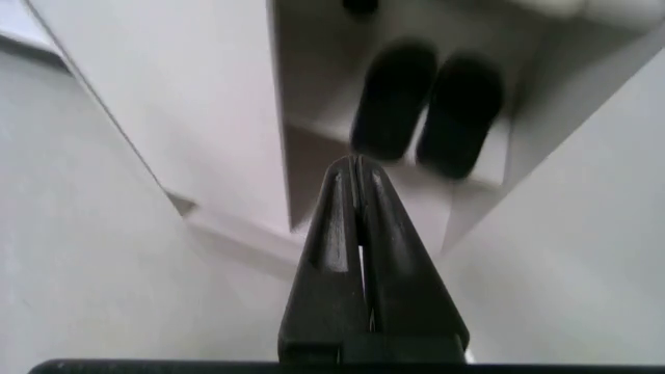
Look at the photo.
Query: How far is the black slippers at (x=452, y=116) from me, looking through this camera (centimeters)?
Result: 50.1 centimeters
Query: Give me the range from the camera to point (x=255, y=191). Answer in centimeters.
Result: 49.6 centimeters
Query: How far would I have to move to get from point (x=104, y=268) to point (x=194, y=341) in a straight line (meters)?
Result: 0.291 meters
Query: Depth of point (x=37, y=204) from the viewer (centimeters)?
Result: 89.4 centimeters
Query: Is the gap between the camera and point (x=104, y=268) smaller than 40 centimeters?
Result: no
